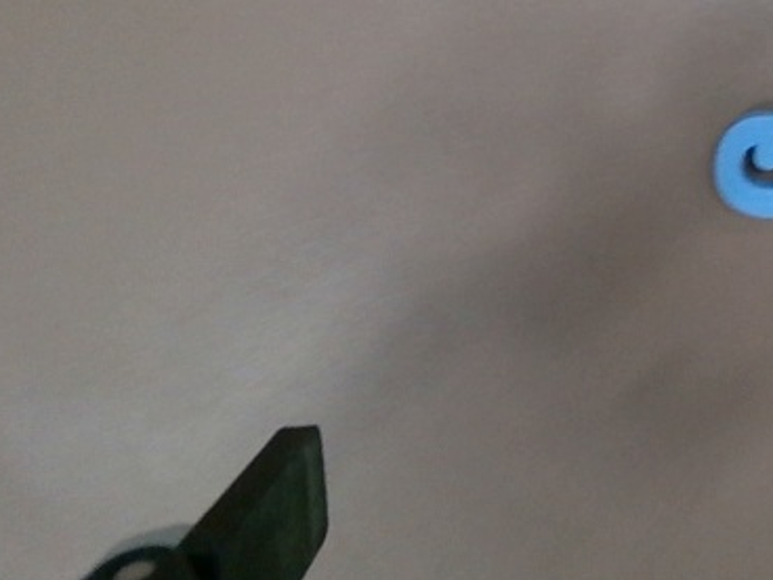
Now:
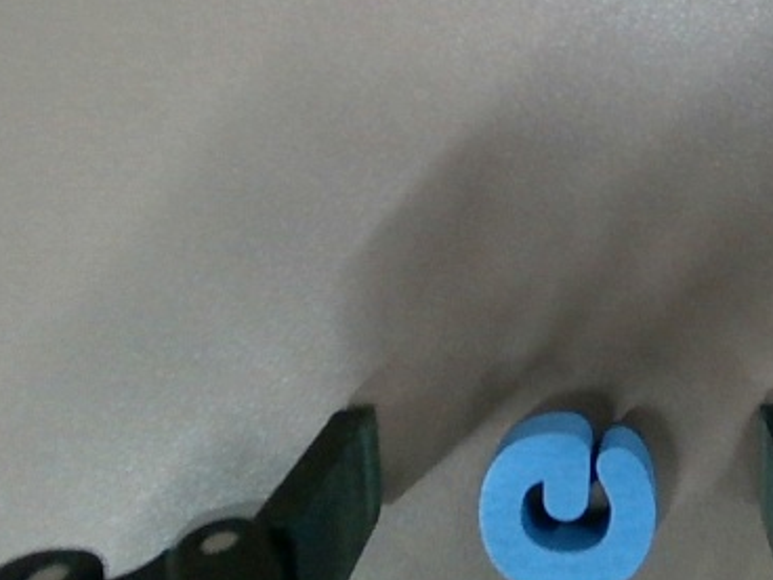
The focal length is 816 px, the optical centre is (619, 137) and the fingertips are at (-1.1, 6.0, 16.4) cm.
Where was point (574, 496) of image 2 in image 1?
out of view
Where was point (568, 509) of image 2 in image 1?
[769, 161]
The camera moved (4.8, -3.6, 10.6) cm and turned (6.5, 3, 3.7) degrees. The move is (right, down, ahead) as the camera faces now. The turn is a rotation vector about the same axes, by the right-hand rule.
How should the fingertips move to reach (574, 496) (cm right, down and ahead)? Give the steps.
Same point in image 1: out of view, so can't triangulate
Depth: about 14.3 cm
Right of the camera = (x - centre x) * depth / focal length = (574 - 619) * 14.3 / 816 = -0.8 cm
Down from the camera = (y - centre y) * depth / focal length = (496 - 137) * 14.3 / 816 = 6.3 cm
From the fingertips = (right, down, depth) - fingertips = (-0.8, 6.3, 14.3) - (-1.1, 6.0, 16.4) = (0.3, 0.3, -2.1) cm
Between the fingers? yes
